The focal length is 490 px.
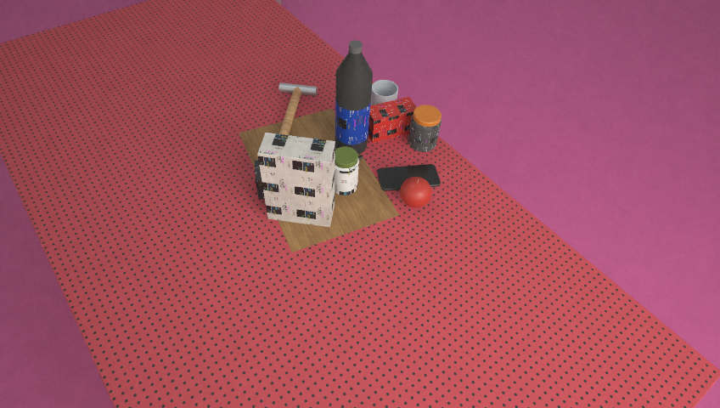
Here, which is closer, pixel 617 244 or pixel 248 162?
pixel 248 162

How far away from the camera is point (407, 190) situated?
1.181 metres

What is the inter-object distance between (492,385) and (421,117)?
66.3 centimetres

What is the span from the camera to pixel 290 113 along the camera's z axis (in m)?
1.384

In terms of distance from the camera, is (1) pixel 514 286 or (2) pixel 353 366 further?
(1) pixel 514 286

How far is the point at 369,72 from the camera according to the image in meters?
1.158

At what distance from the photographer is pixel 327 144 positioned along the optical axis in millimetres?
1035

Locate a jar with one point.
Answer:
(424, 128)

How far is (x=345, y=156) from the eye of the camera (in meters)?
1.164

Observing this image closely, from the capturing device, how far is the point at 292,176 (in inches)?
41.32

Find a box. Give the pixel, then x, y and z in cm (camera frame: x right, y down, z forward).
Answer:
[298,178], at (-13.1, -5.3, 105.3)

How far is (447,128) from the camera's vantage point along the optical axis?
243.6 centimetres

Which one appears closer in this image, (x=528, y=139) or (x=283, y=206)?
(x=283, y=206)

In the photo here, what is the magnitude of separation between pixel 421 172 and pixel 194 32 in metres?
0.939

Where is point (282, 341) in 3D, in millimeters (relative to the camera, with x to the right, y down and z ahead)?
(-156, 275, 992)

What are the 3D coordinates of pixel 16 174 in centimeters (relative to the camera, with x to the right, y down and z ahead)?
(-85.5, -7.3, 123.1)

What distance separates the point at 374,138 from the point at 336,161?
0.763 ft

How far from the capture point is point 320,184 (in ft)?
3.474

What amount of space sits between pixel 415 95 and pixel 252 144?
4.717 ft

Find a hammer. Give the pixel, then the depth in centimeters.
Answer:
(294, 102), 141.4 centimeters
